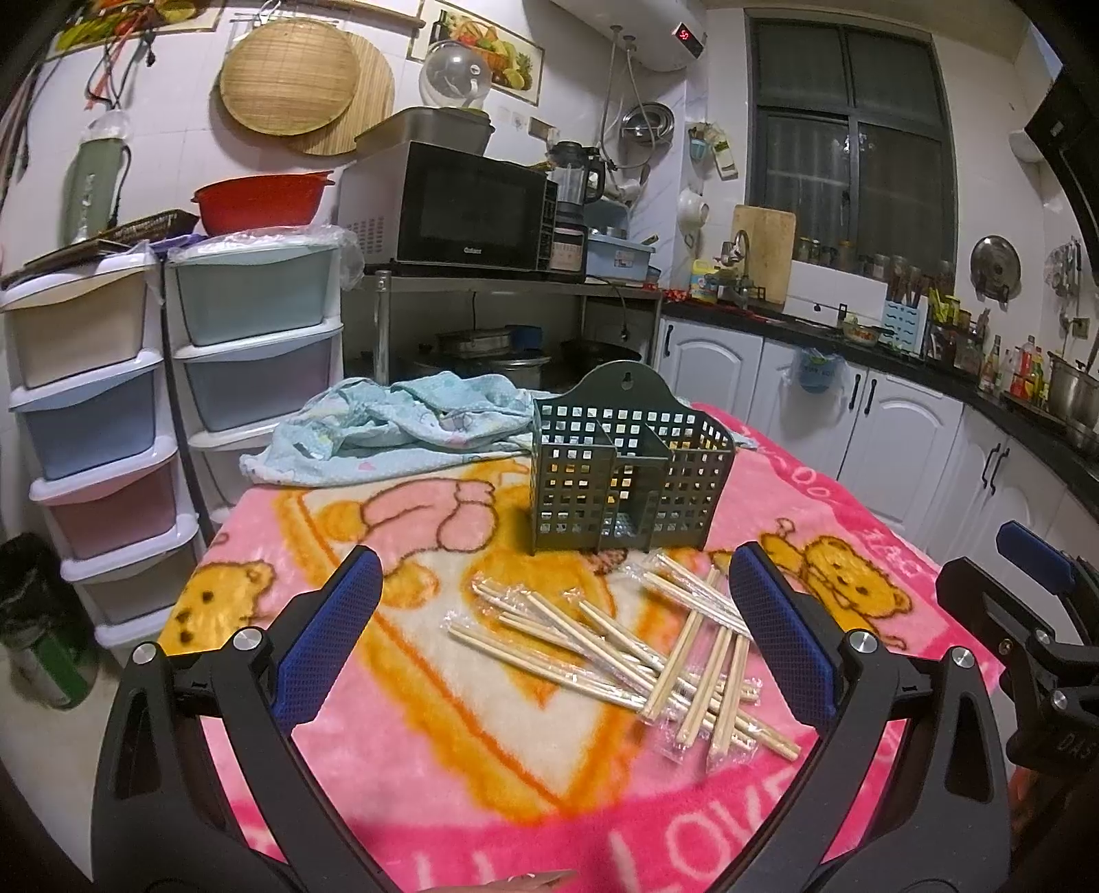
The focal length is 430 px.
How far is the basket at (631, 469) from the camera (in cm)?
40.5
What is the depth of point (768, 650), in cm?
8.1
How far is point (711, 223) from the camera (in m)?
1.855
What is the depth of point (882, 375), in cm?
110.8
